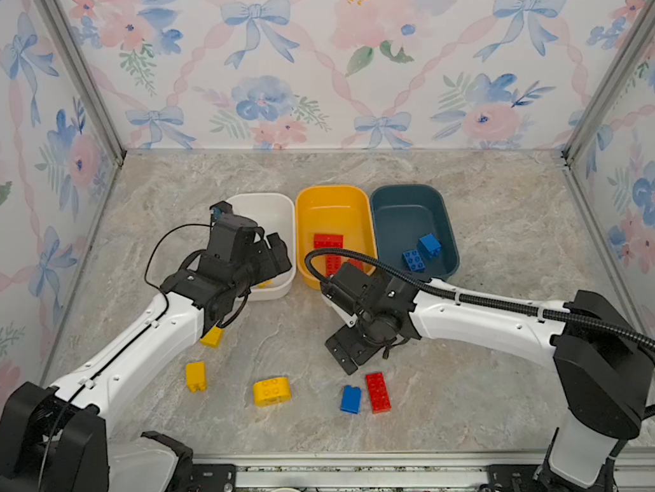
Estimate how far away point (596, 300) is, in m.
0.493
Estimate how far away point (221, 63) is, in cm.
106.6
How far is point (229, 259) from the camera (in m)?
0.650
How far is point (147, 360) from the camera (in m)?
0.495
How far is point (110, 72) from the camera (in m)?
1.086
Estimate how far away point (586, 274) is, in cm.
101.6
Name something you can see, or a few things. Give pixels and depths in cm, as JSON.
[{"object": "large yellow lego brick", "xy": [271, 391], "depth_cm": 82.1}, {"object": "yellow lego brick", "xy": [195, 373], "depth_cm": 85.6}, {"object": "blue lego brick", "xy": [430, 246], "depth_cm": 101.9}, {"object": "blue lego brick", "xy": [350, 403], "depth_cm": 83.6}]
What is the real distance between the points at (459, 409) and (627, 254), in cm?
55.3
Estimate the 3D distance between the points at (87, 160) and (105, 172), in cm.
9.6
